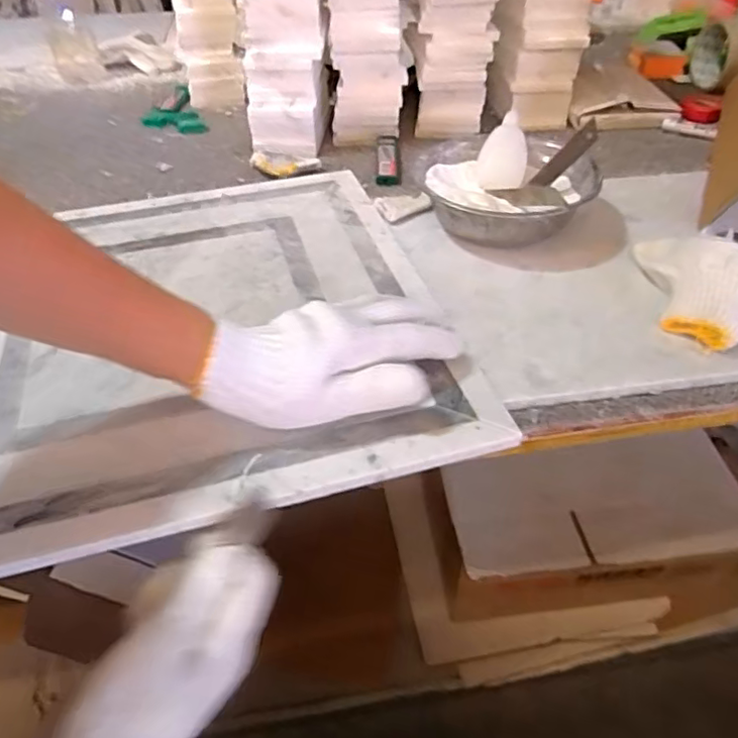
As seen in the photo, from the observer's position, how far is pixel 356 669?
851 mm

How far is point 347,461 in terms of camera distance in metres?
0.35

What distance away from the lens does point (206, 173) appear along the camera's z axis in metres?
0.71

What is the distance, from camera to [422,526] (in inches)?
37.75

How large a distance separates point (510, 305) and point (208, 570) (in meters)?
0.30

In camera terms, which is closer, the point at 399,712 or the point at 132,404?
the point at 132,404

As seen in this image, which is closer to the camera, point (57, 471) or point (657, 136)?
point (57, 471)

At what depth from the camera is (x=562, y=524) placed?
0.78 m

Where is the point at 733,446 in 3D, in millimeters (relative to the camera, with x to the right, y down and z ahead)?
(539, 115, 884)

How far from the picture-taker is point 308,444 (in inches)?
14.32

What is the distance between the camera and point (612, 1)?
1.17m

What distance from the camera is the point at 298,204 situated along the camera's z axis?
0.60 meters

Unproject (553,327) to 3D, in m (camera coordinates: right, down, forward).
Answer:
(0.140, -0.031, 0.456)

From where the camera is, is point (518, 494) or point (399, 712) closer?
point (518, 494)

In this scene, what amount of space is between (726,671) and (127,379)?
112.8 centimetres

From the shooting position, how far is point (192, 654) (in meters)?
0.30

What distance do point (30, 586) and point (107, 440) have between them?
62.8 cm

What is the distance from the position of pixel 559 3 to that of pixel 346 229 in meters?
0.39

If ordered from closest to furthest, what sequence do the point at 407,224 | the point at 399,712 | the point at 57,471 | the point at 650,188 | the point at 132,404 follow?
the point at 57,471, the point at 132,404, the point at 407,224, the point at 650,188, the point at 399,712

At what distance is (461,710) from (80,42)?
127.1cm

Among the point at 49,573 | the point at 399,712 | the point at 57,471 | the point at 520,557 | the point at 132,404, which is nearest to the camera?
the point at 57,471

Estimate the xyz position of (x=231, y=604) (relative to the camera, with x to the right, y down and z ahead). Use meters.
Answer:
(-0.073, 0.125, 0.319)

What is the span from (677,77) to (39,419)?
95.3cm
